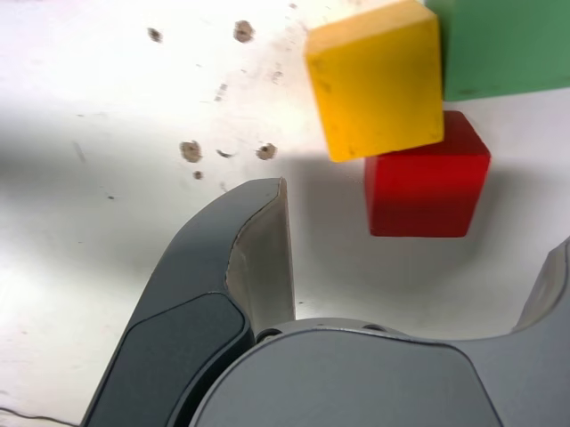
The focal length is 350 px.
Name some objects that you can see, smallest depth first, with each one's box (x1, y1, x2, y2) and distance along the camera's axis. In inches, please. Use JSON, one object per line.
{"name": "green block", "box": [425, 0, 570, 101], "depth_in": 4.0}
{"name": "yellow cube", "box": [305, 0, 444, 162], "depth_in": 4.2}
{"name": "red cube", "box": [364, 111, 491, 238], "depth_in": 5.2}

